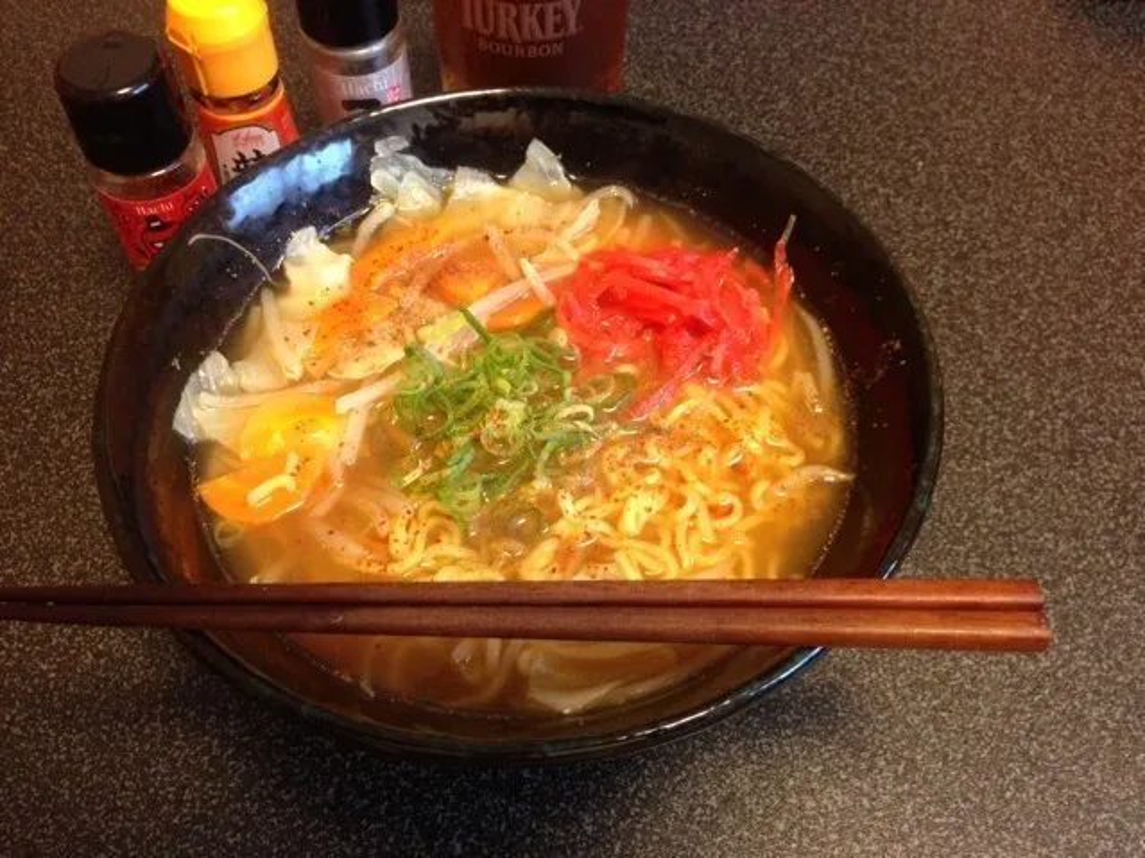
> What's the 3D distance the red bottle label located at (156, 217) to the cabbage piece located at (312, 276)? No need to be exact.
48mm
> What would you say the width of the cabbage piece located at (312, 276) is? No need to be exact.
27mm
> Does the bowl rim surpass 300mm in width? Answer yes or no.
no
